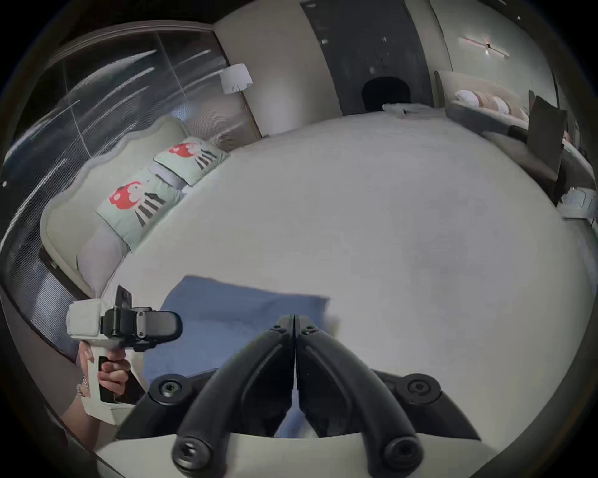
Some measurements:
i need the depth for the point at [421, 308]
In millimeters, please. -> 146 millimeters
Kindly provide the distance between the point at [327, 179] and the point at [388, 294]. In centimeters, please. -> 29.8 centimeters
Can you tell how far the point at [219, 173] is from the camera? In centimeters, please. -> 86.6 centimeters
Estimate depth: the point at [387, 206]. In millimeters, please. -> 266 millimeters
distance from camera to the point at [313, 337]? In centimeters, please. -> 8.0 centimeters
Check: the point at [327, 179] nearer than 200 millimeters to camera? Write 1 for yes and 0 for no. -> 0
